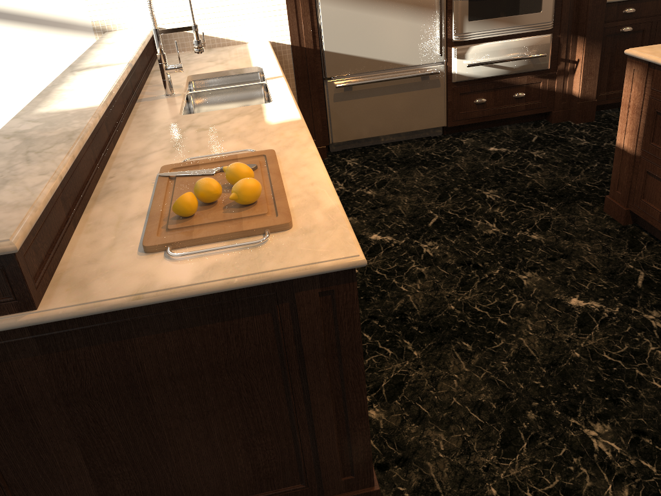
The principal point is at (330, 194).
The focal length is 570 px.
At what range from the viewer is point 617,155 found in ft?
9.92

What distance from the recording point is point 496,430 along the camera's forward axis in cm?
195

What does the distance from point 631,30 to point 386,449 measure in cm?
377

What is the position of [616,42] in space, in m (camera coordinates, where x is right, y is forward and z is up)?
(2.17, 4.31, 1.14)

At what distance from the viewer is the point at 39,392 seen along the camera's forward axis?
137 cm

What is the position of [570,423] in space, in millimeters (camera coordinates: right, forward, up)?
(819, 1946, -782)

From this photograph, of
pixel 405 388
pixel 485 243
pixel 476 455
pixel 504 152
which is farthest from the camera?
pixel 504 152

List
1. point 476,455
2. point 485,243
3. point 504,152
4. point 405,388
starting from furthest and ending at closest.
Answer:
point 504,152
point 485,243
point 405,388
point 476,455

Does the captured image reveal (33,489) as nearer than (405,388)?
Yes

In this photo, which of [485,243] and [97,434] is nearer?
[97,434]

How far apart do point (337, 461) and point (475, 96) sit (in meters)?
3.26

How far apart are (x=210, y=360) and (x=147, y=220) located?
44cm

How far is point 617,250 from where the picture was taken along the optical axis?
2.84 meters

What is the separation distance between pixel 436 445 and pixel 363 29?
9.33ft

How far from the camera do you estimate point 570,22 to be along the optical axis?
4.19 m

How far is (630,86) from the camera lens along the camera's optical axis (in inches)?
112

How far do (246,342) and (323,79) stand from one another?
2907mm

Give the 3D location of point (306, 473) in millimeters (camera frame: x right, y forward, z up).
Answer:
(-68, 1636, -801)

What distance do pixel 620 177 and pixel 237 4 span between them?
2.54 meters

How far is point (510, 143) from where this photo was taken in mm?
4219

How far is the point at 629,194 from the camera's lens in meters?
2.98

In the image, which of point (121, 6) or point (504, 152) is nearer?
point (121, 6)

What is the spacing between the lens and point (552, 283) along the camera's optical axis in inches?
105
